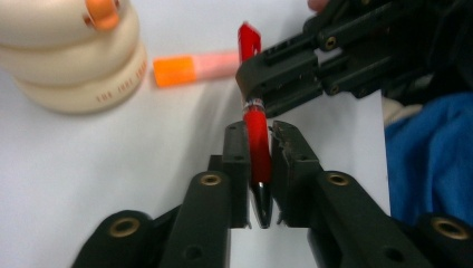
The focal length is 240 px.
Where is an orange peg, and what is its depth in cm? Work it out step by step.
Pixel: (102, 11)
Opposite edges: (89, 15), (118, 15)
Span in the image = 118 − 89 = 29 px
Physical span ≈ 1.7 cm
Depth = focal length × physical span / span in the image = 240 × 1.7 / 29 = 14.1 cm
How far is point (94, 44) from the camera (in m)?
0.156
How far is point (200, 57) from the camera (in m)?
0.231
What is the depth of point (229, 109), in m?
0.223
